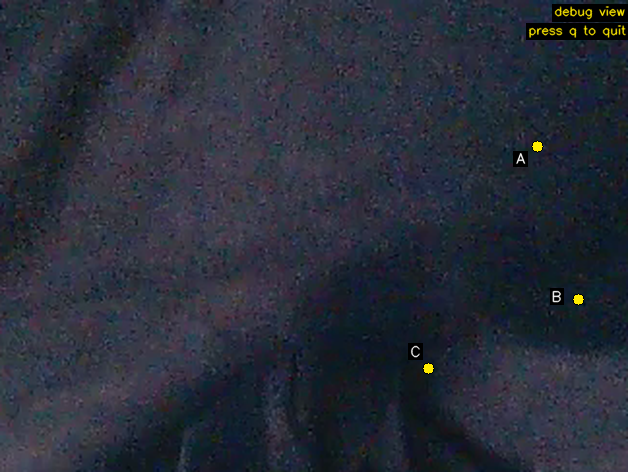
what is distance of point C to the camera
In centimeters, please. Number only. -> 13.5
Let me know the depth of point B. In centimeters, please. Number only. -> 12.6
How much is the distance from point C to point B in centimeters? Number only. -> 2.8
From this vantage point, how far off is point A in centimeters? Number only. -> 12.4
